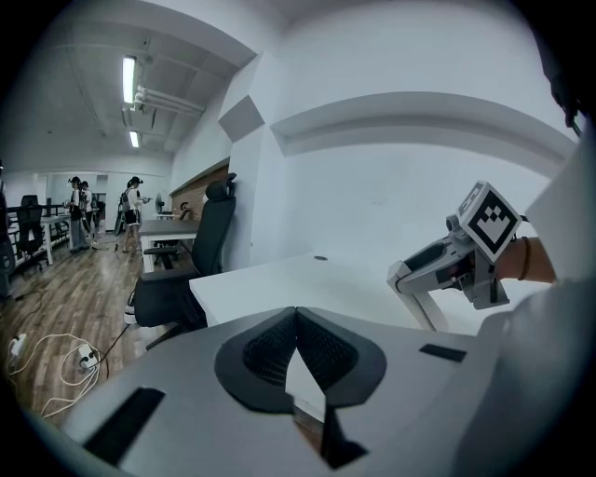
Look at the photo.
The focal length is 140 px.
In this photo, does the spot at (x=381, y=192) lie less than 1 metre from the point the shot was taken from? yes
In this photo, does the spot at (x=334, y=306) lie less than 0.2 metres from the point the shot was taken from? no
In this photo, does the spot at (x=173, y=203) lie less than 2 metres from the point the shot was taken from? no
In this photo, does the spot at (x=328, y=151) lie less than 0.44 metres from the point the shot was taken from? no
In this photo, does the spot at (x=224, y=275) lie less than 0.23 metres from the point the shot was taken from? no
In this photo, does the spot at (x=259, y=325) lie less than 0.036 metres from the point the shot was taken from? no
